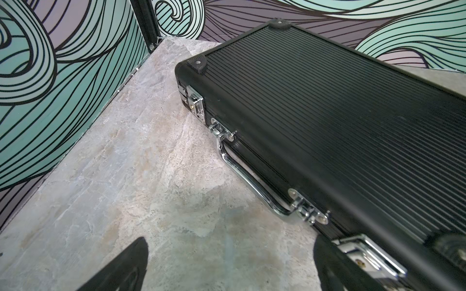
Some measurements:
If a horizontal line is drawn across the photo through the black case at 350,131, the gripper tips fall below it.
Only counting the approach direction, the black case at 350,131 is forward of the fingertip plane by 3.0 inches.
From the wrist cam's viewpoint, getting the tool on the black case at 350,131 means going up.
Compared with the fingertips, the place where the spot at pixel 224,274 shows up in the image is lower.
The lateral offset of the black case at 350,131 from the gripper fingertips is 4.3 inches to the right.
